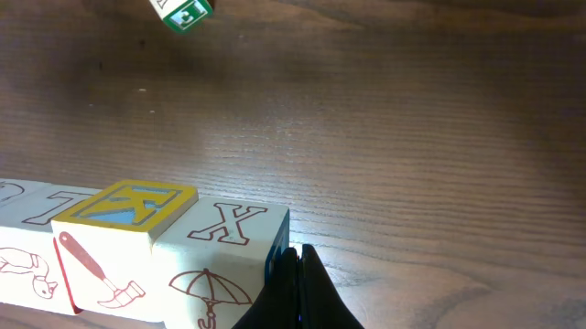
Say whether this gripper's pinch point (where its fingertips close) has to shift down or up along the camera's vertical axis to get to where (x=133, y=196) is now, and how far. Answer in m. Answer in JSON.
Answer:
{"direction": "up", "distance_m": 0.023}

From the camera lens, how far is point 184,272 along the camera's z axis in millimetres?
82

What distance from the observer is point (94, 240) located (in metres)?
0.09

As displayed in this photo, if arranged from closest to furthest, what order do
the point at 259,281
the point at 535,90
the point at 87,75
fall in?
the point at 259,281 → the point at 535,90 → the point at 87,75

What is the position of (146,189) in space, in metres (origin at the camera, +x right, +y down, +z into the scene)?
(-0.051, 0.009, 0.105)

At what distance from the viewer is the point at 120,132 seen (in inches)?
9.01

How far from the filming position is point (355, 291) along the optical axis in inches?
8.87

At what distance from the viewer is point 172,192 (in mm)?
103

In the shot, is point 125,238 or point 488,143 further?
point 488,143

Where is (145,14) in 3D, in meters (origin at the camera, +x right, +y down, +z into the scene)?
(-0.108, -0.111, 0.218)

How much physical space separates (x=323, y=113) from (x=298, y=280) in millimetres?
156

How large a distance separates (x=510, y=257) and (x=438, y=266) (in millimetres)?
51

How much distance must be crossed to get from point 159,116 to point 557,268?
31.1 centimetres

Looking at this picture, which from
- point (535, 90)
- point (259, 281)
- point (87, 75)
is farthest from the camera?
point (87, 75)

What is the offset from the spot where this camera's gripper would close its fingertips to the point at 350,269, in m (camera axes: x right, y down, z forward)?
(0.045, 0.045, 0.129)

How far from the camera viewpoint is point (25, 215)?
9.9 cm

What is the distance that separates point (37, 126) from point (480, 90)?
334 mm

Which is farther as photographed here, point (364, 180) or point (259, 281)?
point (364, 180)

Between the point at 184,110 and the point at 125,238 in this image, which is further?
the point at 184,110

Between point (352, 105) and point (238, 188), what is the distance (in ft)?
0.34

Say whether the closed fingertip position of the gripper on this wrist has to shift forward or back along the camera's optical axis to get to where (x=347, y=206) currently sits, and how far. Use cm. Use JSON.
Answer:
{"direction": "forward", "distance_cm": 12.5}

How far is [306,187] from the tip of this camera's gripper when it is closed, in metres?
0.13

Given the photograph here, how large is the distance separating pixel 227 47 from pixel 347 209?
0.486 feet

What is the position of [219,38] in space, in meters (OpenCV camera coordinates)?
(-0.052, -0.091, 0.215)

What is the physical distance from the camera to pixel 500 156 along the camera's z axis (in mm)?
207

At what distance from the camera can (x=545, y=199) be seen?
207 millimetres

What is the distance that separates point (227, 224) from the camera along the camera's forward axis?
3.60 inches
